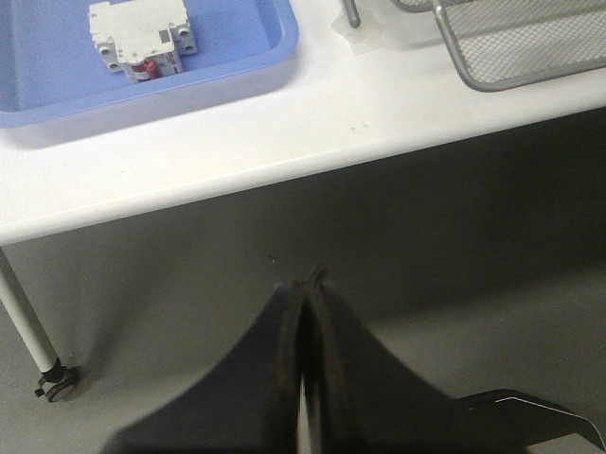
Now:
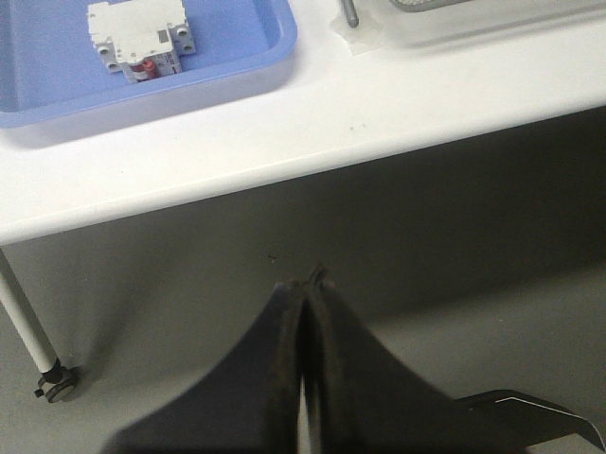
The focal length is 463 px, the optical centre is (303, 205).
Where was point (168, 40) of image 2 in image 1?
[169, 40]
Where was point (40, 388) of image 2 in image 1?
[40, 387]
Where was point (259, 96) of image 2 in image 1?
[261, 97]
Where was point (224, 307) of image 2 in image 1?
[225, 307]
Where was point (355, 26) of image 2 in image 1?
[357, 26]
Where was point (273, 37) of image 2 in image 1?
[274, 37]
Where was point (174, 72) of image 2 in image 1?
[175, 72]
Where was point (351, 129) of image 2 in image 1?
[353, 129]
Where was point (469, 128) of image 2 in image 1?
[471, 128]
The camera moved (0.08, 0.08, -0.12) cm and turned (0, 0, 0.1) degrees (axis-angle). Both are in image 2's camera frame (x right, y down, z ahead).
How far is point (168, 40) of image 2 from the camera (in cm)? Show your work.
Same point in image 1: (169, 40)
Lens distortion: small
With the camera's turn undone = (169, 40) rotated by (0, 0, -0.1) degrees = (169, 40)
Disparity in x = 169 − 168 = 1 px, too small to triangulate
Estimated depth ≈ 36.8 cm
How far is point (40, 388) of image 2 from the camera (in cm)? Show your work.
Same point in image 1: (40, 387)
Lens distortion: small
With the camera's turn undone = (40, 387) rotated by (0, 0, -0.1) degrees = (40, 387)
Disparity in y = 387 − 388 = -1 px, too small to triangulate
Estimated depth ≈ 99.0 cm
